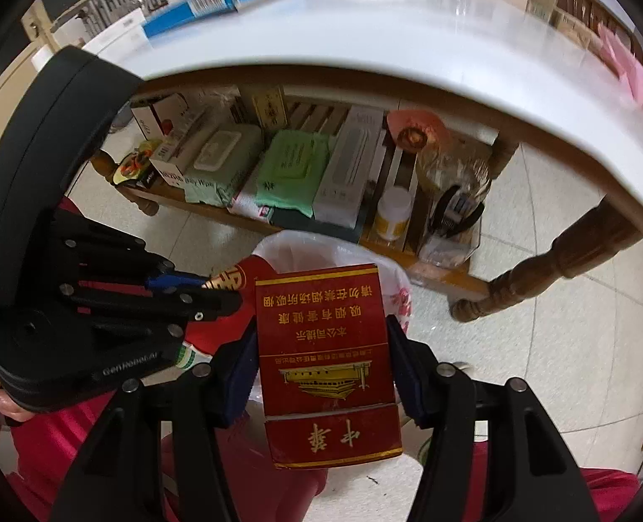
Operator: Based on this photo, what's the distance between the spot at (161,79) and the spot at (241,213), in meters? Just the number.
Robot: 0.348
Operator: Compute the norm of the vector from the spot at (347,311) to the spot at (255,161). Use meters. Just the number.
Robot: 0.443
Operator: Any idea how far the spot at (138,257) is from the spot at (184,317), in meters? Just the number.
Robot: 0.049
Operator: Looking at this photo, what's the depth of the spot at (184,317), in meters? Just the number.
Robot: 0.113
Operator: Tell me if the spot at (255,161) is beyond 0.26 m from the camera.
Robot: Yes.
